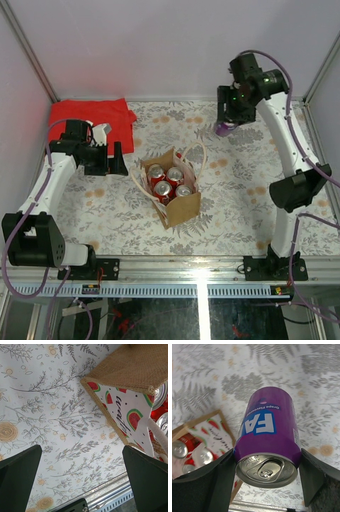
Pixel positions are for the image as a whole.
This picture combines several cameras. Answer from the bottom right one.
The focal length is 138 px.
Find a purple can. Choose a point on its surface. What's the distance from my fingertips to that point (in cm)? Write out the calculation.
Where the fingertips would meet: pixel (267, 446), depth ≈ 14.9 cm
Purple can: pixel (268, 428), depth ≈ 11.4 cm
Ahead = object depth - fingertip depth = 11.4 - 14.9 = -3.5 cm
Right of the fingertips ≈ 0.1 cm
Down from the fingertips ≈ -2.0 cm
Straight-line distance = sqrt(ahead^2 + right^2 + down^2) = sqrt((-3.5)^2 + 0.1^2 + (-2.0)^2) = 4.0 cm
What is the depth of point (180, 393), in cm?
41.3
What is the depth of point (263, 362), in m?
0.357
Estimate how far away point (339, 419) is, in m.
0.376
